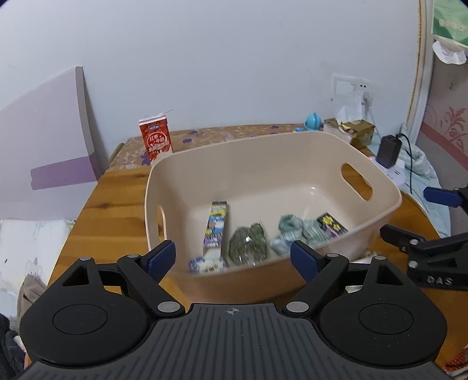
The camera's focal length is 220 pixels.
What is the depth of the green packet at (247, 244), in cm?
29.3
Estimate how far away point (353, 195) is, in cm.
31.4
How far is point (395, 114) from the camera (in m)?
0.644
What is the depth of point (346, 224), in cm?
32.6
